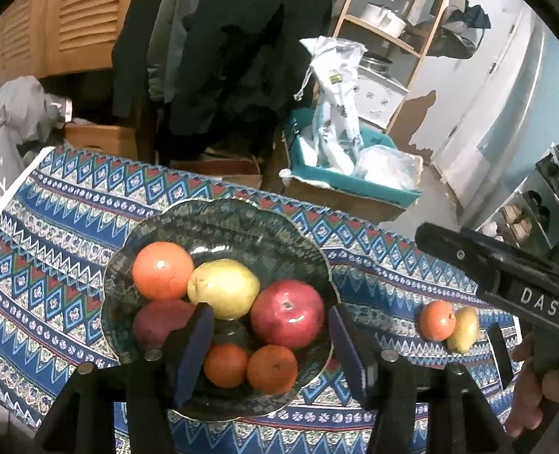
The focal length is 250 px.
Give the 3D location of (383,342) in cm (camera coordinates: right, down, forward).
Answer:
(13.3, 14.3, 26.4)

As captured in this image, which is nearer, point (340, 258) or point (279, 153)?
point (340, 258)

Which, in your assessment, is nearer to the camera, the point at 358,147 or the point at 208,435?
the point at 208,435

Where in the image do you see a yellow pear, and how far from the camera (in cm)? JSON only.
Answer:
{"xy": [224, 288], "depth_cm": 21.1}

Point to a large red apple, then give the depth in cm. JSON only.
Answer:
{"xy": [287, 314], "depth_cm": 20.6}

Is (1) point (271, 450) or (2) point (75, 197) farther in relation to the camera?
(2) point (75, 197)

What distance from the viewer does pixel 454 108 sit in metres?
1.293

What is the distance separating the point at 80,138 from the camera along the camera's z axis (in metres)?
0.598

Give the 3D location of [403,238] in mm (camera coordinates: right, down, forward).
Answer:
(216, 17, 387)

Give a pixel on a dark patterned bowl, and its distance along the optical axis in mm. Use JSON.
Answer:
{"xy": [231, 210], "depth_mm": 307}

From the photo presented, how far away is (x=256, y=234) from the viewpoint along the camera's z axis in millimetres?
316

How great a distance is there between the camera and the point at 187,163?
711 millimetres

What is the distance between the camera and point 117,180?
0.301 m

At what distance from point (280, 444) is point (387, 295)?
24.5cm

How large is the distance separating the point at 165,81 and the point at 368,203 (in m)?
0.555

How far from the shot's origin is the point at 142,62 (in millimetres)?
389

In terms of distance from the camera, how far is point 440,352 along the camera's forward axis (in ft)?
0.973

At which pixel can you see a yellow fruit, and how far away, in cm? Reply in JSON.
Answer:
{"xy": [462, 329], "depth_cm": 28.0}

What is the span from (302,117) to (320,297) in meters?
0.511

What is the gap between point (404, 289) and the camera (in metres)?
0.342

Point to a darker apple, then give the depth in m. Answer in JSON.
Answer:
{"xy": [160, 324], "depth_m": 0.173}

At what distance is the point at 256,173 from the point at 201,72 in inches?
14.64
